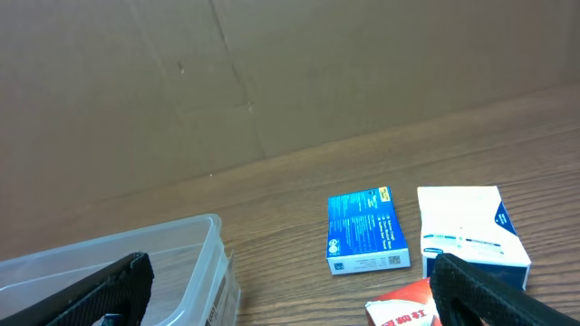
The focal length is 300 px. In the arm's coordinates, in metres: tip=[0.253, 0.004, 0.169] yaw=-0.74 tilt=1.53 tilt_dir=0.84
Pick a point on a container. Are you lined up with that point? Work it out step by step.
Container: at (182, 244)
Where the gripper would land if lowered vertically: below the image
Error right in the image ~ -0.151 m
Error up in the image ~ 0.175 m
Image right, in the arm's axes = (cos(yaw), sin(yaw)) = (cos(-0.74), sin(-0.74)) = (0.738, -0.674)
Image up, in the arm's axes = (-sin(yaw), cos(yaw)) = (0.674, 0.738)
Move = error right * image right + error up * image up = -0.151 * (0.738, -0.674) + 0.175 * (0.674, 0.738) = (0.007, 0.231) m
New position = tip + move = (0.253, 0.004) + (0.007, 0.231) = (0.260, 0.235) m
Distance to move = sqrt(0.007**2 + 0.231**2) = 0.231 m
Lined up (within 0.02 m)? 0.231 >= 0.02, so no
